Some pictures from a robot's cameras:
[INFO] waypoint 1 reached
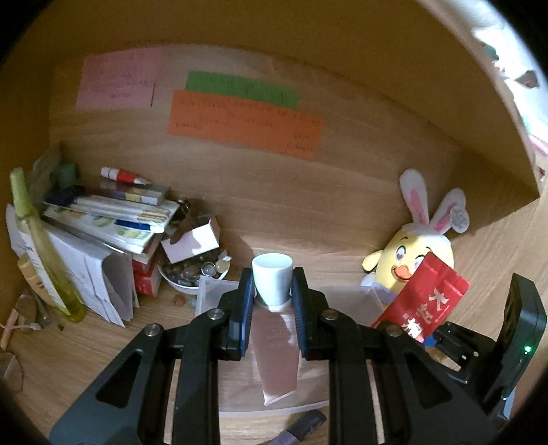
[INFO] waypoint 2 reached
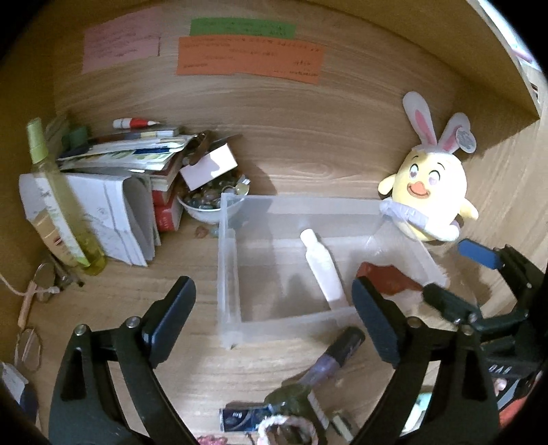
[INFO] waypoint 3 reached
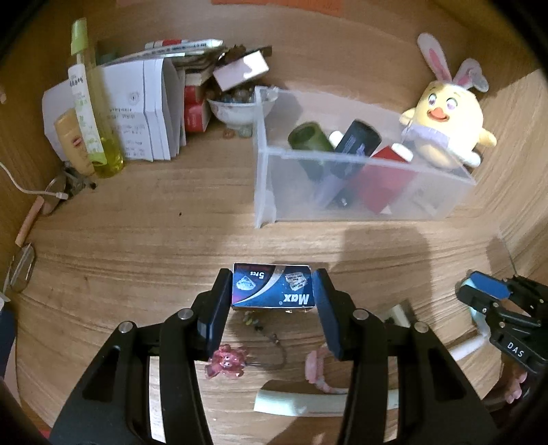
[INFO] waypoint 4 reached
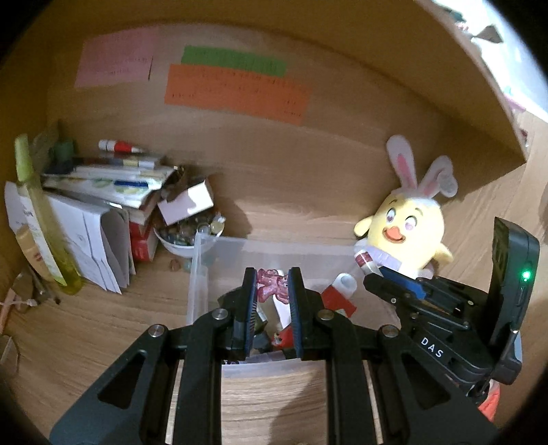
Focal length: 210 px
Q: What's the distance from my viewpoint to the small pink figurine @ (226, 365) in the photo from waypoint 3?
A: 0.106 m
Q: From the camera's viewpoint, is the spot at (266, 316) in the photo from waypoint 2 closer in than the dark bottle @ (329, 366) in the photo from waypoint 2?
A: No
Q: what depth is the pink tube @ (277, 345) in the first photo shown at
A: 0.109 m
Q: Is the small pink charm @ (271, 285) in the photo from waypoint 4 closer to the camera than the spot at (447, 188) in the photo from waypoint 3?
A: Yes
